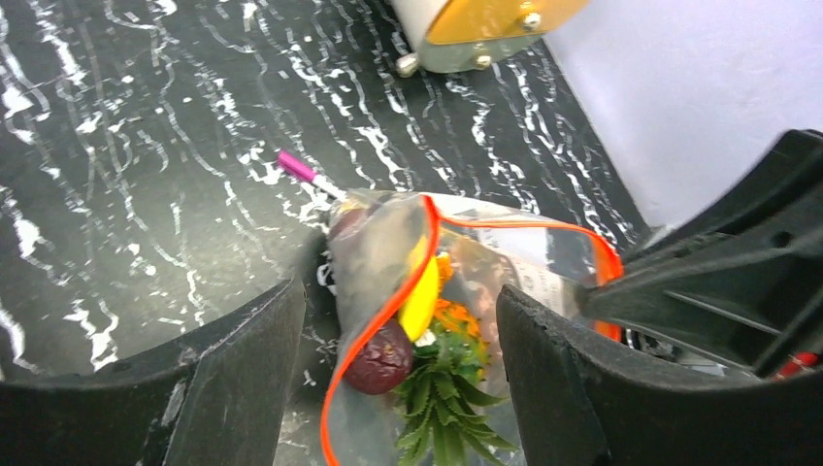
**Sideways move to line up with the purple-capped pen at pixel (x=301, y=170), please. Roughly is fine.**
4 inches left

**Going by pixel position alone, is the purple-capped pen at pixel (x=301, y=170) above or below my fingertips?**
above

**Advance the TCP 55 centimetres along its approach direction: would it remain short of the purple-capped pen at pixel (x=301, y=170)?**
nope

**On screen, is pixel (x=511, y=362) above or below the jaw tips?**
below

